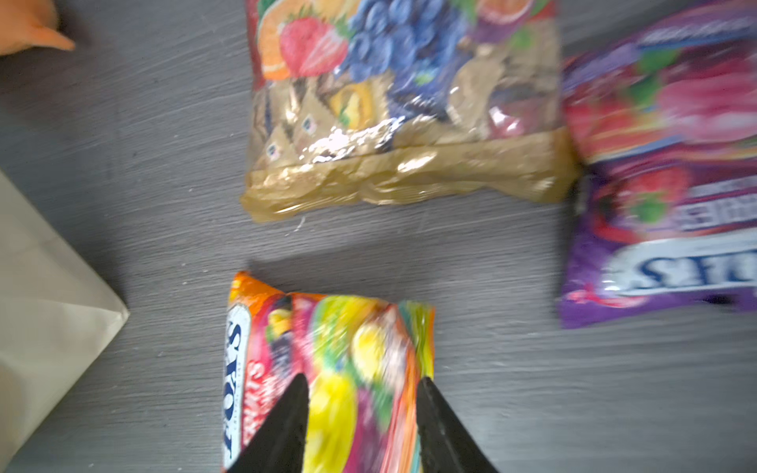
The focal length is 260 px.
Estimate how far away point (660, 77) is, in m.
0.134
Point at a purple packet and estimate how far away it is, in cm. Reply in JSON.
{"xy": [664, 229], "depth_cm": 13.0}
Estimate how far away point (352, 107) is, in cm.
14.7
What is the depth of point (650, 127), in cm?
13.3
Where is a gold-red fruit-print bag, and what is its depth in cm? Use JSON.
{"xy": [401, 102], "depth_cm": 14.0}
